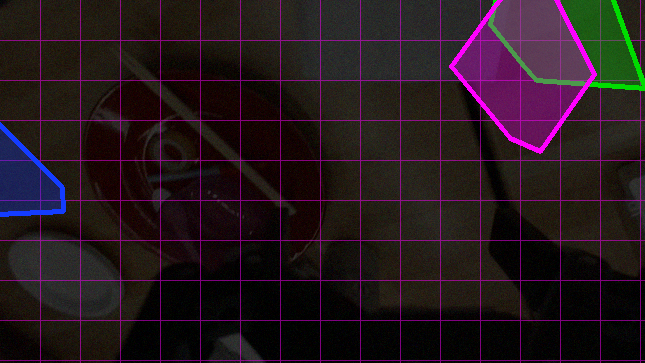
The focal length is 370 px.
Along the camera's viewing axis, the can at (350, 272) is 0.385 m out.
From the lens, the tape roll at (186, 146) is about 0.378 m away.
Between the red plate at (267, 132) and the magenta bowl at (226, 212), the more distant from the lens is the magenta bowl.
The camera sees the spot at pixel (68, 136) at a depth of 0.398 m.
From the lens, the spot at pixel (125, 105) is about 0.352 m away.
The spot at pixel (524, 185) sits 0.366 m from the camera.
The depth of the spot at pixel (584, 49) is 0.296 m.
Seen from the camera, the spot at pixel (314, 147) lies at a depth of 0.371 m.
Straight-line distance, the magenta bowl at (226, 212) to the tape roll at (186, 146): 0.088 m.
